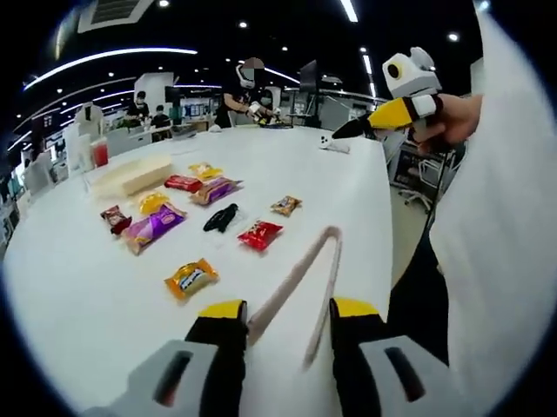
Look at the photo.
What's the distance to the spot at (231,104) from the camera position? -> 134.7 centimeters
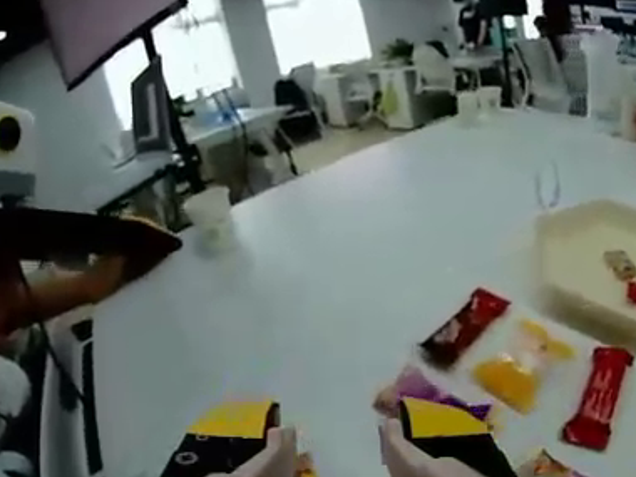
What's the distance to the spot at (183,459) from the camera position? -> 6.6 centimeters
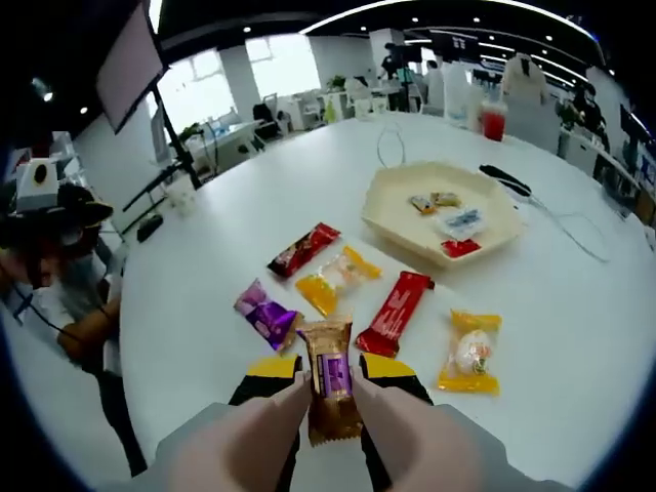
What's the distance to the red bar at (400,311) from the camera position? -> 17.1 centimeters
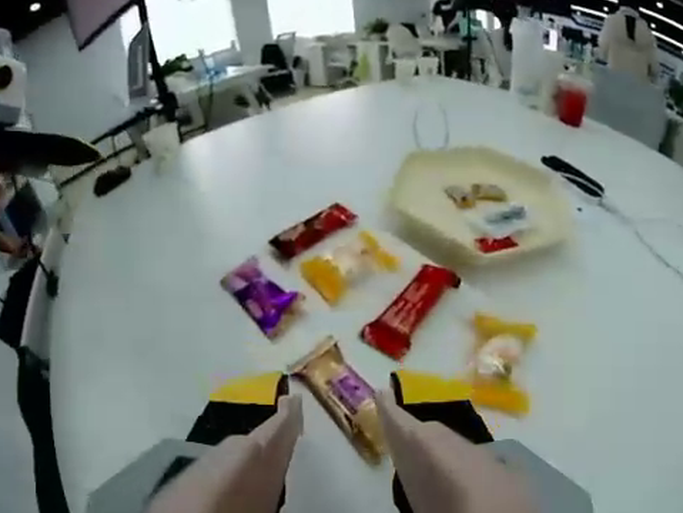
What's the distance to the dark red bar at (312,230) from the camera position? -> 29.4 centimeters
